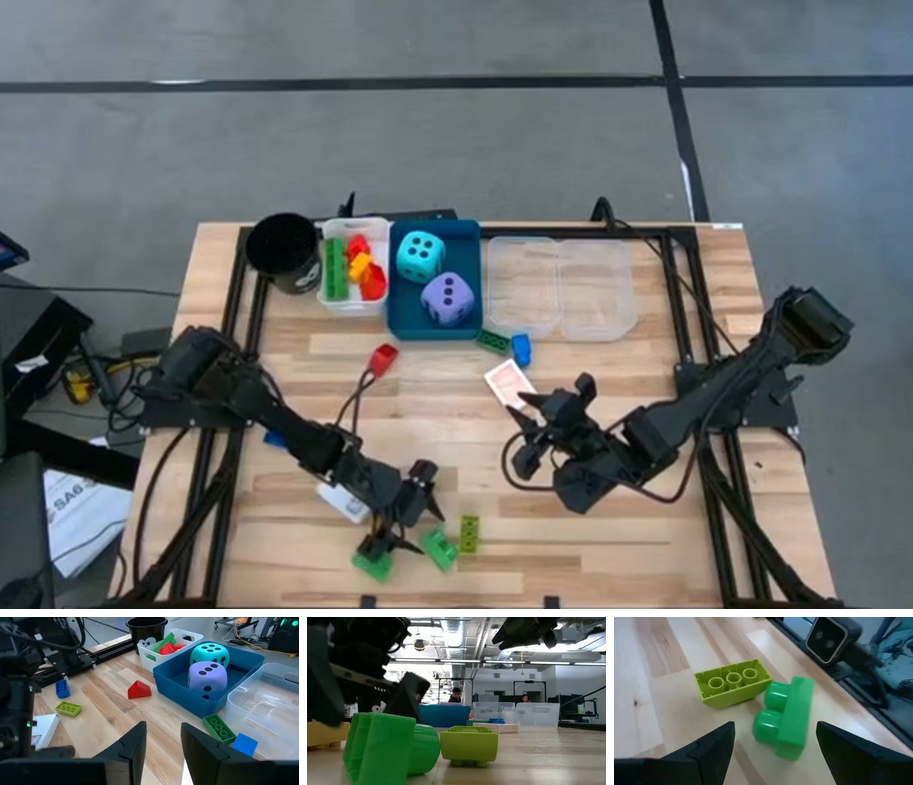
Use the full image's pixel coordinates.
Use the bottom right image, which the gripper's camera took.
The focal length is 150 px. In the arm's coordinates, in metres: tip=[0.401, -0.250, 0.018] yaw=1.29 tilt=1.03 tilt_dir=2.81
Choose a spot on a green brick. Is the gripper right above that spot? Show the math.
Green brick: at (789, 718)
Spot straight below the gripper: (778, 728)
Error right in the image ≈ 0.007 m
Error up in the image ≈ 0.004 m
Image right, in the arm's axes = (cos(yaw), sin(yaw)) = (cos(1.29), sin(1.29)) = (0.277, 0.961)
Image up, in the arm's axes = (-sin(yaw), cos(yaw)) = (-0.961, 0.277)
Move = error right × image right + error up × image up = 0.007 × (0.277, 0.961) + 0.004 × (-0.961, 0.277) = (-0.002, 0.008) m
New position = tip + move = (0.401, -0.250) + (-0.002, 0.008) = (0.399, -0.242) m
Distance to move = √((-0.002)² + 0.008²) = 0.008 m
Lined up (within 0.02 m)? 0.008 < 0.02, so yes
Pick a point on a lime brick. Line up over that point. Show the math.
Lime brick: at (733, 682)
Spot straight below the gripper: (778, 728)
Error right in the image ≈ -0.038 m
Error up in the image ≈ 0.040 m
Image right, in the arm's axes = (cos(yaw), sin(yaw)) = (cos(1.29), sin(1.29)) = (0.277, 0.961)
Image up, in the arm's axes = (-sin(yaw), cos(yaw)) = (-0.961, 0.277)
Move = error right × image right + error up × image up = -0.038 × (0.277, 0.961) + 0.040 × (-0.961, 0.277) = (-0.049, -0.025) m
New position = tip + move = (0.401, -0.250) + (-0.049, -0.025) = (0.352, -0.275) m
Distance to move = √((-0.049)² + (-0.025)²) = 0.055 m
Lined up before moving (within 0.02 m)? 0.055 ≥ 0.02, so no
